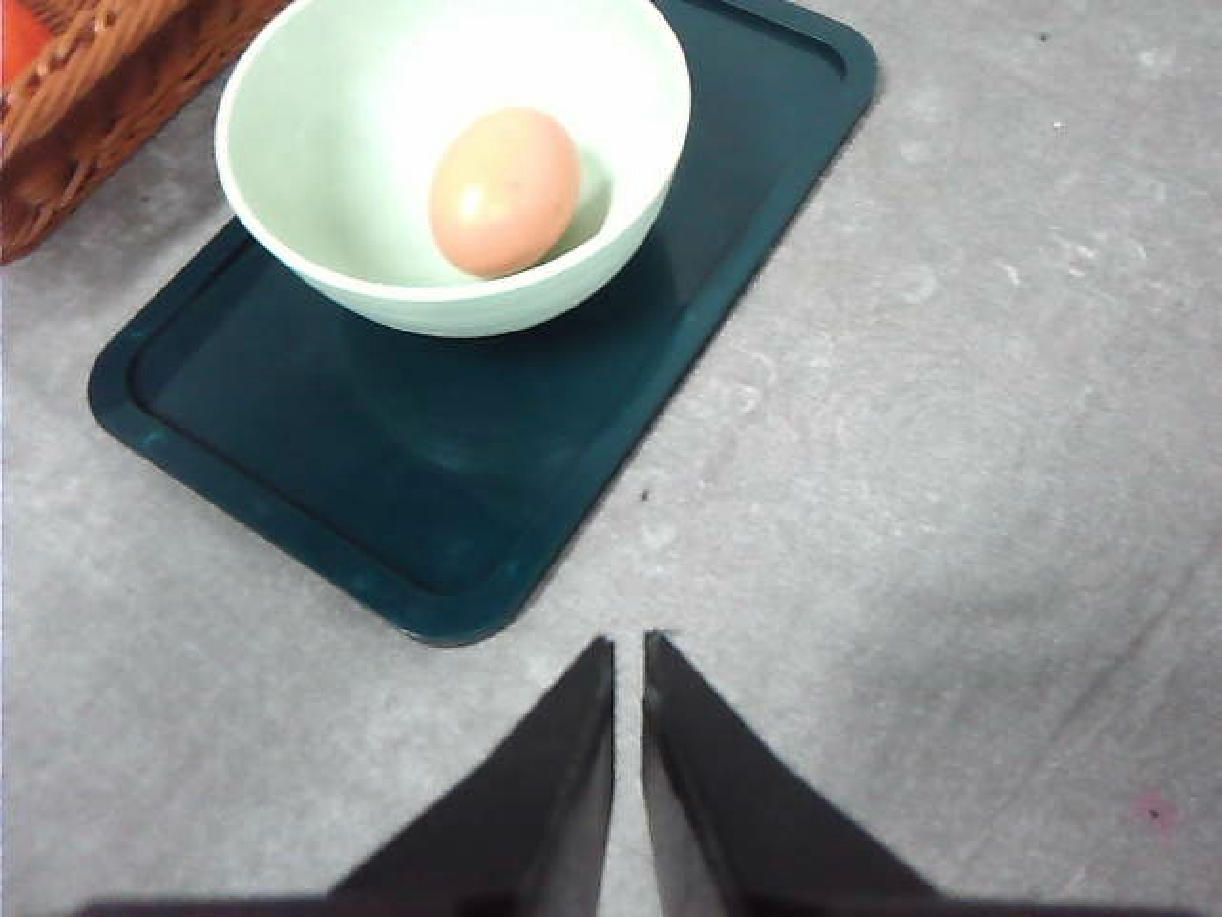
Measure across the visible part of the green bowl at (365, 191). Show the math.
Real size ≈ 12.6 cm
Edges: (218, 169), (676, 169)
Size in pixels = 676 − 218 = 458 px
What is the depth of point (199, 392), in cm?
27.8
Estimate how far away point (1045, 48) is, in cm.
33.0
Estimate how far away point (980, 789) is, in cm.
22.8
